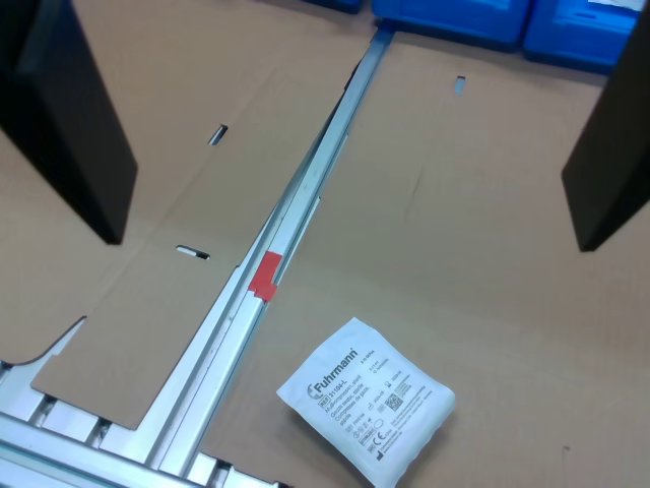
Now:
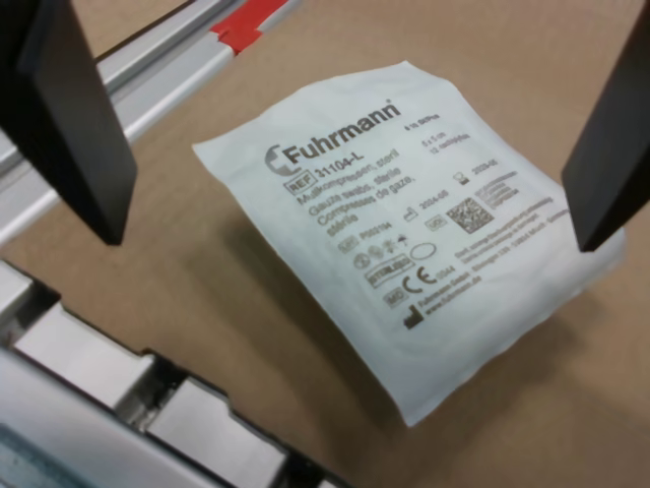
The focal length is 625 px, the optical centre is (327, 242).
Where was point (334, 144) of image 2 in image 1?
[333, 377]
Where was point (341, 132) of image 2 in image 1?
[335, 370]
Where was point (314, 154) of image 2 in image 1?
[326, 384]
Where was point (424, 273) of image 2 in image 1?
[380, 435]
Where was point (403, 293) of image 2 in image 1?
[374, 445]
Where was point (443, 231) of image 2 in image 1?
[384, 412]
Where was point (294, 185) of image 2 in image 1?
[322, 403]
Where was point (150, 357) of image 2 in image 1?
[276, 483]
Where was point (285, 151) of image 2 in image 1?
[315, 387]
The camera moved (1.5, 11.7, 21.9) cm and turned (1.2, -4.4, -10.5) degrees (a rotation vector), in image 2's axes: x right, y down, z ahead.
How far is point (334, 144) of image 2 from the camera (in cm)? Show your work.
Same point in image 1: (333, 377)
Lens distortion: small
Without the rotation = (333, 377) rotated by (-1.2, 4.4, 10.5) degrees = (355, 394)
Parallax in y = 394 − 144 = 250 px
Pixels from centre = 394 − 242 = 152 px
Depth = (focal length × move down − pixels from centre × move ahead) / parallax = (625 × 11.7 − 152 × 21.9) / 250 = (7312.5 − 3328.8) / 250 = 3983.7 / 250 = 15.9 cm
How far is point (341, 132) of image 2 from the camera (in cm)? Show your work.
Same point in image 1: (335, 370)
Lens distortion: small
Without the rotation = (335, 370) rotated by (-1.2, 4.4, 10.5) degrees = (358, 388)
Parallax in y = 388 − 132 = 256 px
Pixels from centre = 388 − 242 = 146 px
Depth = (focal length × move down − pixels from centre × move ahead) / parallax = (625 × 11.7 − 146 × 21.9) / 256 = (7312.5 − 3197.4) / 256 = 4115.1 / 256 = 16.1 cm
